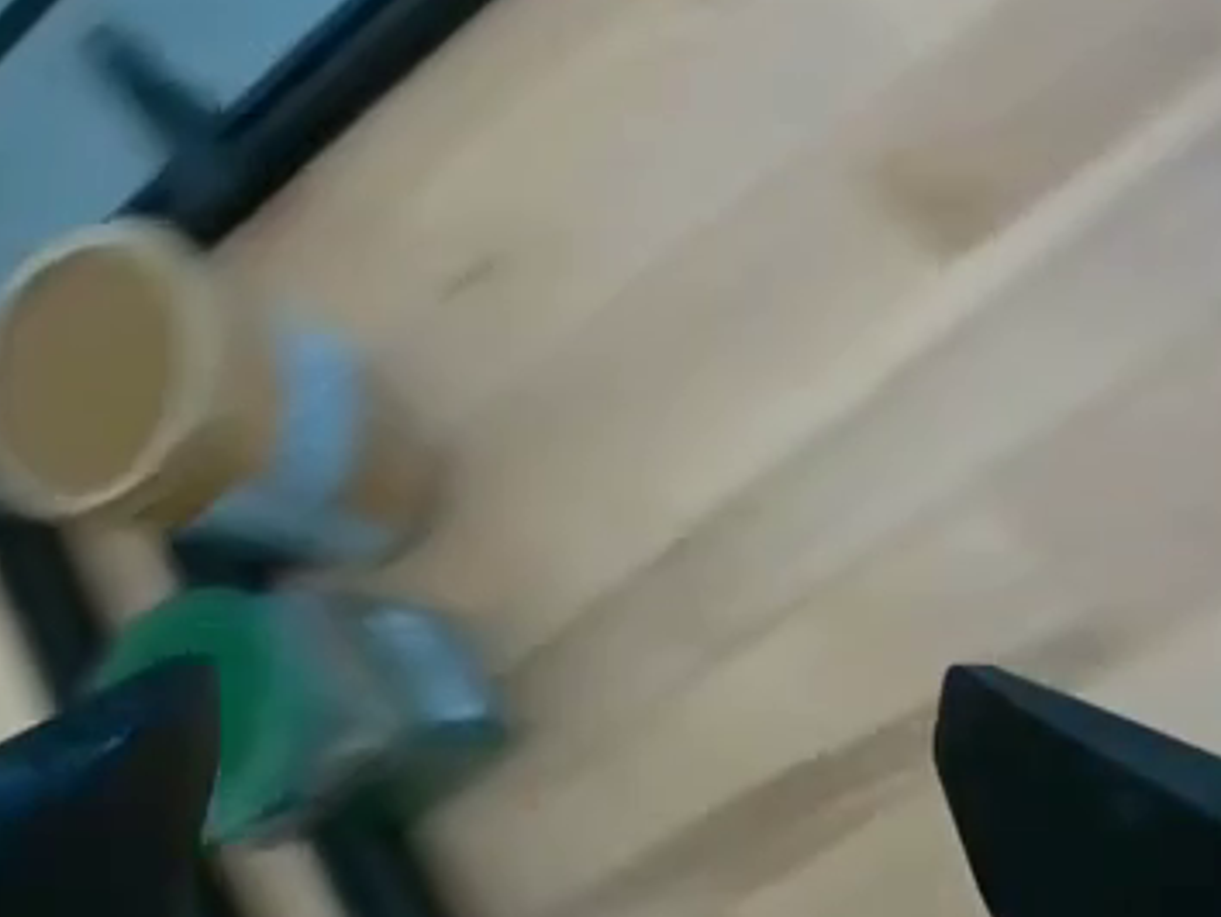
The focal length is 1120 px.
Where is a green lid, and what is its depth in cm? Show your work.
Location: (215, 629)
Edge pixels: (156, 609), (295, 794)
Size in the image = sqrt((295 - 156)^2 + (794 - 609)^2) = 231 px
True size ≈ 4.4 cm
Distance from the camera = focal length * true size / size in the image = 1120 * 4.4 / 231 = 21.3 cm
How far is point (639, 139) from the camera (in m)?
0.306
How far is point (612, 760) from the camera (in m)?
0.283
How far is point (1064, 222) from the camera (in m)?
0.261
